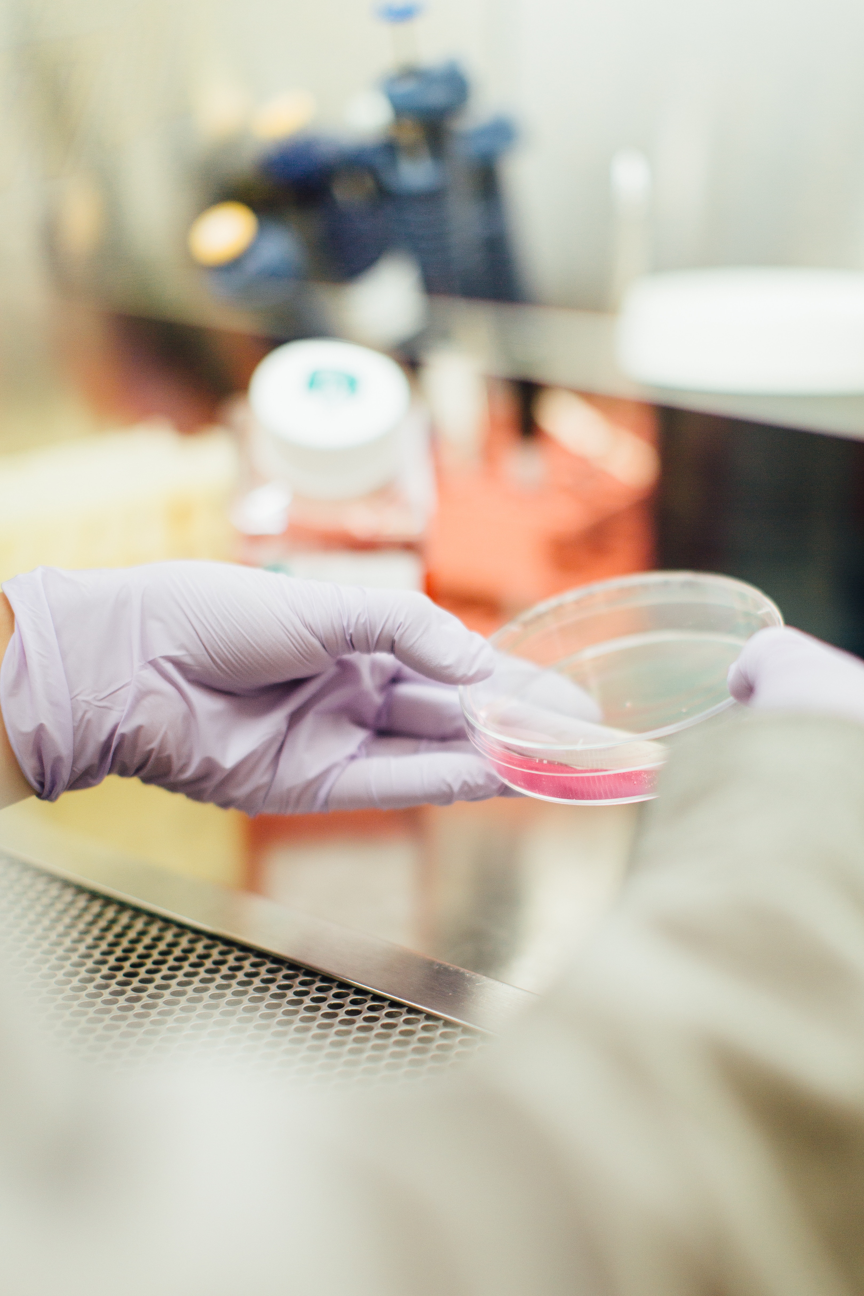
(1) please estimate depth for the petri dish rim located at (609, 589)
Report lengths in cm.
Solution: 34.9 centimetres.
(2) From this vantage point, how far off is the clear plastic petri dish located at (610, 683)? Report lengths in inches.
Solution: 13.5 inches.
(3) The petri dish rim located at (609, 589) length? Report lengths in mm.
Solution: 100 millimetres.
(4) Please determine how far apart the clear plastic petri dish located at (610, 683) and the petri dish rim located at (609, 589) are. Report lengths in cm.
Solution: 3.1 centimetres.
